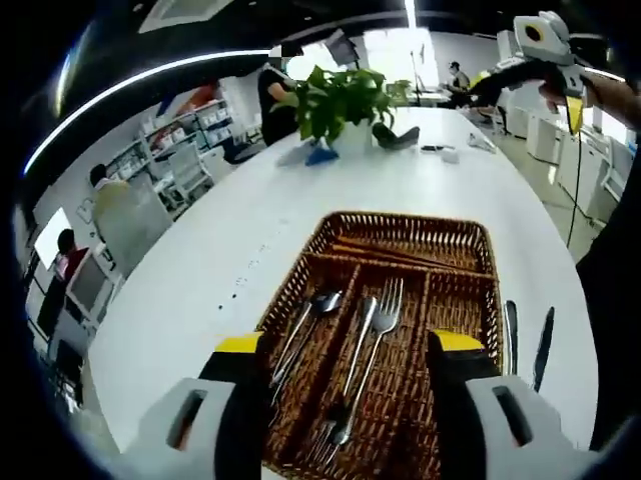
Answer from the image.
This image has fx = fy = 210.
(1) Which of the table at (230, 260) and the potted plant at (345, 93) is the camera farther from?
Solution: The potted plant
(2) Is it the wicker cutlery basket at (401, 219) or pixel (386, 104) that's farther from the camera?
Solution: Pixel (386, 104)
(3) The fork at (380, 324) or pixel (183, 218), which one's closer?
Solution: The fork at (380, 324)
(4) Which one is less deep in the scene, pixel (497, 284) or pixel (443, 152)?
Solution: Pixel (497, 284)
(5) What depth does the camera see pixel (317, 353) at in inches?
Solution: Approximately 8.6 inches
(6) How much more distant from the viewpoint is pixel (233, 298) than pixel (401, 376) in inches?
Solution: Approximately 5.2 inches
